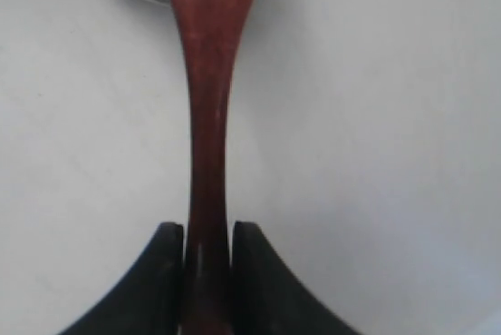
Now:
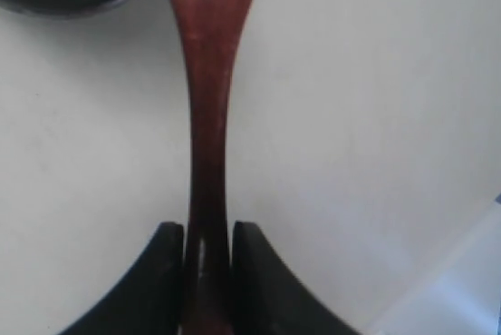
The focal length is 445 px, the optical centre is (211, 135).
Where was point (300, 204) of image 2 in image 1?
[381, 205]
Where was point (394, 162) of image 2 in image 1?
[487, 172]
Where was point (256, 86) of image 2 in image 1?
[344, 82]
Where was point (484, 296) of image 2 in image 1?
out of view
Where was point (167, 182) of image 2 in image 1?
[251, 169]
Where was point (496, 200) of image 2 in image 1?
out of view
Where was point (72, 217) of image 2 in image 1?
[165, 192]
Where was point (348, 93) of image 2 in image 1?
[440, 95]
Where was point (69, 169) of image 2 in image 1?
[166, 148]
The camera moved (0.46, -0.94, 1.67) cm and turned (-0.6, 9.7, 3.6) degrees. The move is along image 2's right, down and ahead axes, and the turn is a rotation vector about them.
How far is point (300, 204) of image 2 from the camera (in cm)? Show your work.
Match in image 1: (381, 205)
Lens distortion: small
Without the rotation = (381, 205) rotated by (0.6, -9.7, -3.6) degrees = (303, 189)
Disparity in y = 189 − 204 = -15 px
Pixels from centre = 189 − 135 = 54 px
Depth = (focal length × move down − pixels from centre × move ahead) / disparity = (445 × (-0.94) − 54 × 1.67) / (-15) = (-418.3 − 90.18) / (-15) = -508.48 / (-15) = 33.9 cm
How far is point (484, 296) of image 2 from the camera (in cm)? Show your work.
Match in image 1: out of view, so can't triangulate
Depth ≈ 67.4 cm
